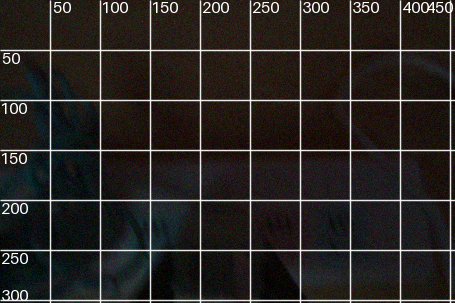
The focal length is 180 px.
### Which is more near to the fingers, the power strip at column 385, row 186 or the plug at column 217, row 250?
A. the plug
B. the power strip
A

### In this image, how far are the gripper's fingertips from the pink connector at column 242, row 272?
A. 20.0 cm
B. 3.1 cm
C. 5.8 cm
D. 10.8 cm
B

